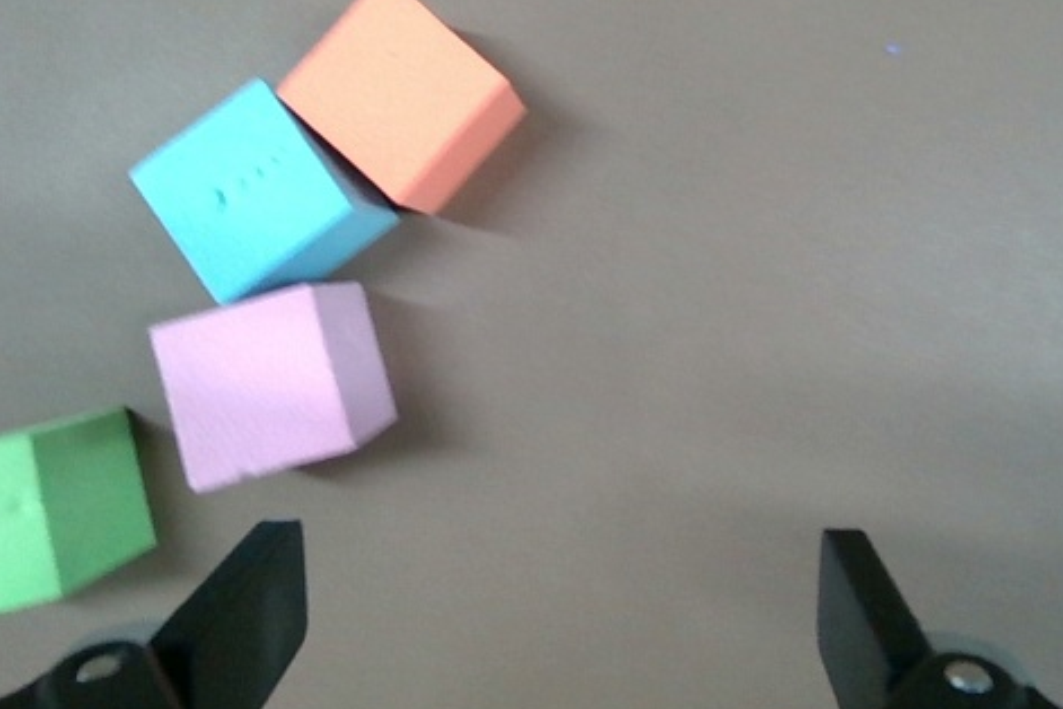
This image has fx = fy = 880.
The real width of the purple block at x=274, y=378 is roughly 8 cm.
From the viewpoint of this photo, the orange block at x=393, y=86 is 31 cm away.
